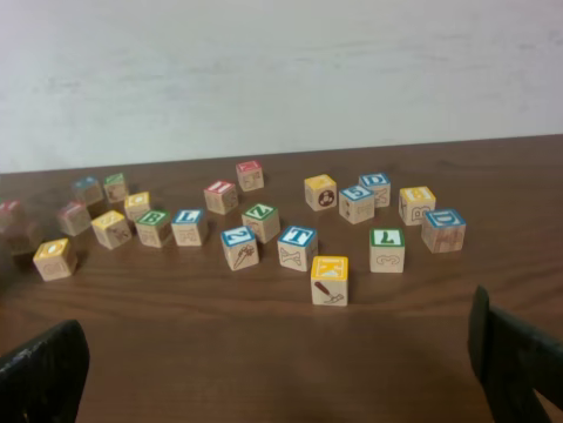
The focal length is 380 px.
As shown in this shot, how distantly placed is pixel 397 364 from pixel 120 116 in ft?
1.80

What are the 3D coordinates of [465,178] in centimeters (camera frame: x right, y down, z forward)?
(23.4, -4.3, 49.1)

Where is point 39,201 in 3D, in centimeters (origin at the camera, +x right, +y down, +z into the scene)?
(-37.0, -1.5, 56.6)

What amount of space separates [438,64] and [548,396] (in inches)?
21.58

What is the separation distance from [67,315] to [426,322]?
318mm

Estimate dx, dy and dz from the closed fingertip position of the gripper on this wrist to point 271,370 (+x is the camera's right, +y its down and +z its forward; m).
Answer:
(-0.004, 0.082, 0.185)

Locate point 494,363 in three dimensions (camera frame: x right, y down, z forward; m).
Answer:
(0.049, 0.035, 0.088)

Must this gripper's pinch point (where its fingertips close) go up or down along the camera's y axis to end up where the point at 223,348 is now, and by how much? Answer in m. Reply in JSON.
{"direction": "down", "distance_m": 0.074}

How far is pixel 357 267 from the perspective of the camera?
36.7 centimetres

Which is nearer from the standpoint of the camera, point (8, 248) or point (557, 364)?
point (557, 364)

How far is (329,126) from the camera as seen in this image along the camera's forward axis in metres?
0.59

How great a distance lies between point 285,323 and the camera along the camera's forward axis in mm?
317

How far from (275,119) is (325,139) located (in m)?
0.09

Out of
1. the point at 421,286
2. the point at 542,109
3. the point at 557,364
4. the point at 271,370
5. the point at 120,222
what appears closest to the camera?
the point at 557,364

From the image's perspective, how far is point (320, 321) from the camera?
31.6 cm

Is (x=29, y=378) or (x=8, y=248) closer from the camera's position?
(x=29, y=378)

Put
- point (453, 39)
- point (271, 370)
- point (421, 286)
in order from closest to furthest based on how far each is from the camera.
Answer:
point (271, 370)
point (421, 286)
point (453, 39)

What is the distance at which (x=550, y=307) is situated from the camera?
303mm

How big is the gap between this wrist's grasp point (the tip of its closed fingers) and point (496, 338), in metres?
0.05

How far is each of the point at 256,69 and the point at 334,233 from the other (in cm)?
28.6

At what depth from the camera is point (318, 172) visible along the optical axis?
548 millimetres

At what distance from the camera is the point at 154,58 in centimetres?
55.6

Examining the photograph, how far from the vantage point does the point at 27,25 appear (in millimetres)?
543

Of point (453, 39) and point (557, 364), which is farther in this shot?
point (453, 39)

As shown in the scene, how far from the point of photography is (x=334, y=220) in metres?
0.44

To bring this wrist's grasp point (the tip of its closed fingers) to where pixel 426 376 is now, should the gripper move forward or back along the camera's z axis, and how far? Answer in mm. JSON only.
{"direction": "forward", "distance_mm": 169}

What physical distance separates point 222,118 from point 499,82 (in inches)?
15.98
